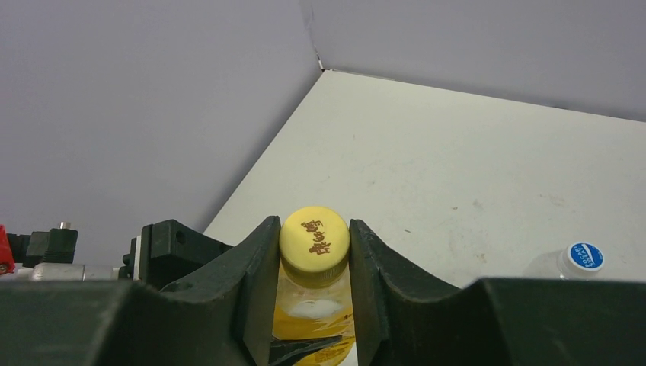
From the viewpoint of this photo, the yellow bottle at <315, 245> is 129 mm away.
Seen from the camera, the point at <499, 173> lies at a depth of 596 mm.
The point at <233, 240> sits 682 mm from the camera.
